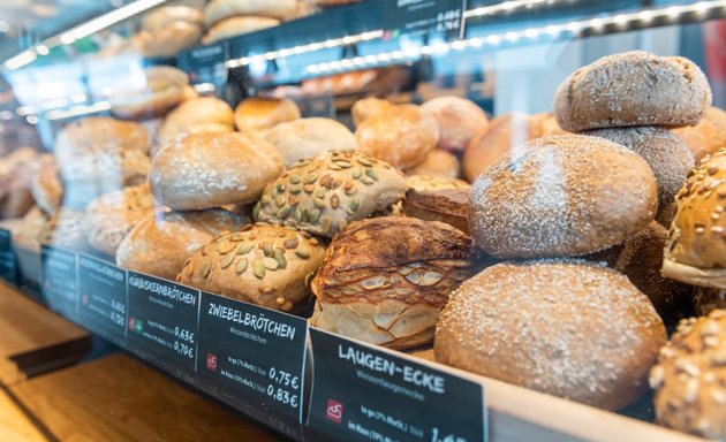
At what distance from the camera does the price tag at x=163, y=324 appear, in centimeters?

About 48.8 cm from the camera.

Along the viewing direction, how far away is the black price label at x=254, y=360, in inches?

Approximately 16.7 in.

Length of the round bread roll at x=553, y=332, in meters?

Around 0.094 m long.

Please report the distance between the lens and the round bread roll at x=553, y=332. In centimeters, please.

Roughly 34.3 cm from the viewpoint.

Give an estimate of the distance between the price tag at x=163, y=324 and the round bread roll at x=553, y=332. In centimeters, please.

It's about 24.8 cm.

